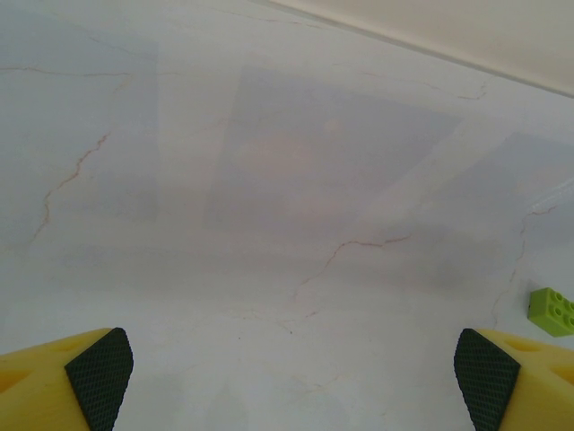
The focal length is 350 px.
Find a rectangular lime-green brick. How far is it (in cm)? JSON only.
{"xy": [551, 312], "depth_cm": 31.5}
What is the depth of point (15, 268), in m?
0.216
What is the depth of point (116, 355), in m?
0.087
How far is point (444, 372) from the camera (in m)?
0.277
